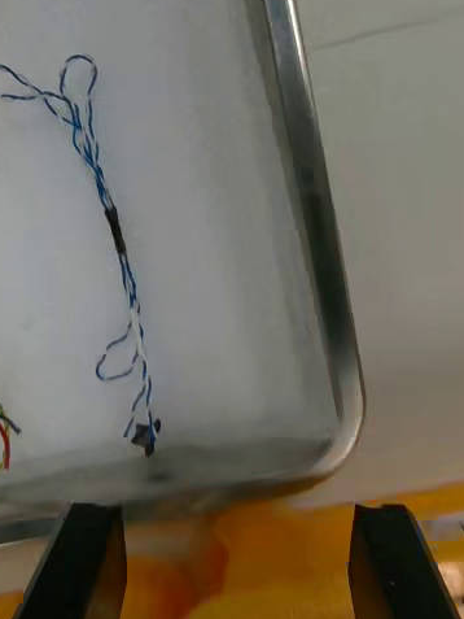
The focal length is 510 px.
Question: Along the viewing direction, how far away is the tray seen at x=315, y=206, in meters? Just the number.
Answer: 0.197

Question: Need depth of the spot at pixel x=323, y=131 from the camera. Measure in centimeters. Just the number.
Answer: 21.6

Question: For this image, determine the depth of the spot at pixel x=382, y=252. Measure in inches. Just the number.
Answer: 8.9

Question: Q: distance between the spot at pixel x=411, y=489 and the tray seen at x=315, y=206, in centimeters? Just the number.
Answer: 14.6

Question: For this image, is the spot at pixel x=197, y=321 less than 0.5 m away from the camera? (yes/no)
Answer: Yes

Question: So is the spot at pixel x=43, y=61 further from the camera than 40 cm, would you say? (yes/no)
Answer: No

